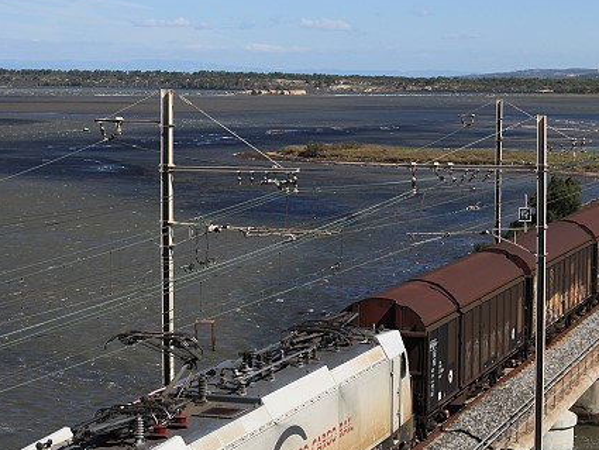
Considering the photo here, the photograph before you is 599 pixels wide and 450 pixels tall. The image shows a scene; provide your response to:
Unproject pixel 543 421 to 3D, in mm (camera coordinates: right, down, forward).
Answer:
(6996, 5619, 37051)

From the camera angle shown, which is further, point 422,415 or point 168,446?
point 422,415

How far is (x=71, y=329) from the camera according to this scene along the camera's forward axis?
62.8 m

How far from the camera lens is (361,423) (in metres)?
30.6

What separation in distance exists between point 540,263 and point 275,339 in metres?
26.6

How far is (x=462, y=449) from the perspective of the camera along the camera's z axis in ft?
115

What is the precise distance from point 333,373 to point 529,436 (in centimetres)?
1122

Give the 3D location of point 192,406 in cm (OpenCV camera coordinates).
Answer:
(-208, 354, 2549)

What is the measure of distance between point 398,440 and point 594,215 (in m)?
26.2

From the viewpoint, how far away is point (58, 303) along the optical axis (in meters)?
67.4

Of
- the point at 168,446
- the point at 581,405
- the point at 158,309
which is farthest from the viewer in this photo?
the point at 158,309

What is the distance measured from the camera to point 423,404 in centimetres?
3463

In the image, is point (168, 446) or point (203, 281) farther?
point (203, 281)

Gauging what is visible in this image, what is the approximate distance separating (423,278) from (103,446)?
16796 millimetres

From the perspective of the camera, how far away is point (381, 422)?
31.9 meters

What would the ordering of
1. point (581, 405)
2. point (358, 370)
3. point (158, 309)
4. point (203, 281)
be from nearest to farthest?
point (358, 370)
point (581, 405)
point (158, 309)
point (203, 281)

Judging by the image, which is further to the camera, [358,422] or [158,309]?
[158,309]

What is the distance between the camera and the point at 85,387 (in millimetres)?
53128

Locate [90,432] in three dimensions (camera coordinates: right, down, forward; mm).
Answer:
(-3598, 3585, 22721)

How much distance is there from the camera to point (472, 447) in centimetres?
3503

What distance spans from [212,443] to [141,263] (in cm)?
5548

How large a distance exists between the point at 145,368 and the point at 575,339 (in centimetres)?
1890

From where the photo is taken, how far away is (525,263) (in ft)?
145
